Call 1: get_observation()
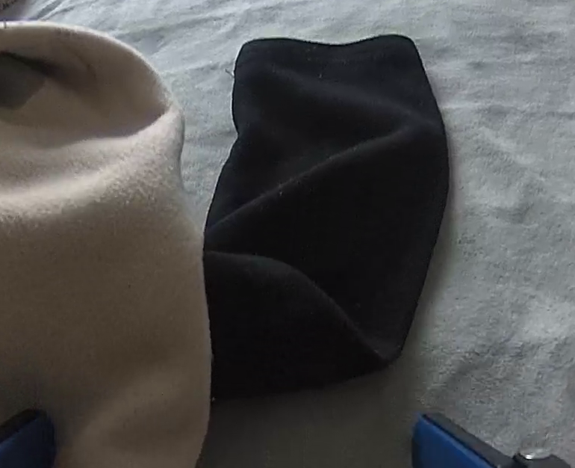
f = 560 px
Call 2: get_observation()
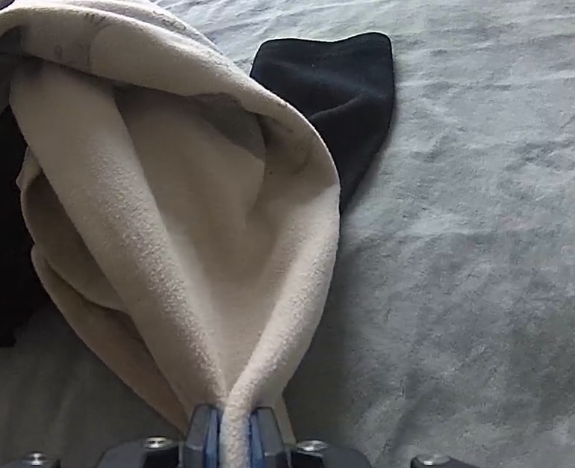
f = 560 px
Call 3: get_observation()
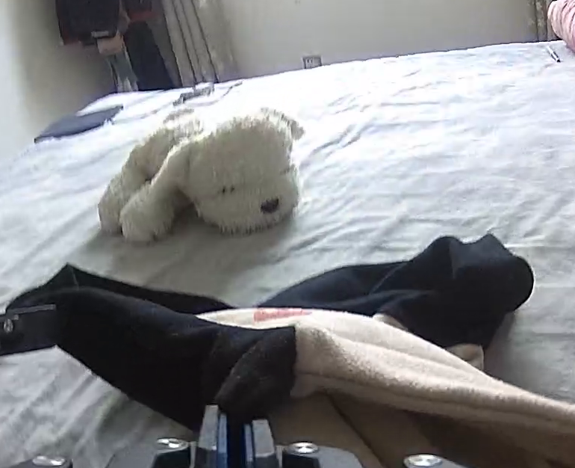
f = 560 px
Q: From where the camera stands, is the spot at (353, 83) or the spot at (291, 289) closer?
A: the spot at (291, 289)
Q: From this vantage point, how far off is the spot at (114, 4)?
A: approx. 232.3 centimeters
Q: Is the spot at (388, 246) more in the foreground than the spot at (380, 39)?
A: yes
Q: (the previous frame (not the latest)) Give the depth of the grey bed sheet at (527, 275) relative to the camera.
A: approx. 21.5 centimeters
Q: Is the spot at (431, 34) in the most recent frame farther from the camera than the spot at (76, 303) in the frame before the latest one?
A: yes
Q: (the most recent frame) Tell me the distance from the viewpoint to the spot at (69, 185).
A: approx. 98.9 centimeters
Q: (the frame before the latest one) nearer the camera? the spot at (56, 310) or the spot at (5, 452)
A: the spot at (5, 452)
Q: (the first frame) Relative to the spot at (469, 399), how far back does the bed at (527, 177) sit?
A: approx. 5.6 centimeters
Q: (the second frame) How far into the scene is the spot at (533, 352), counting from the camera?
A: approx. 19.3 centimeters
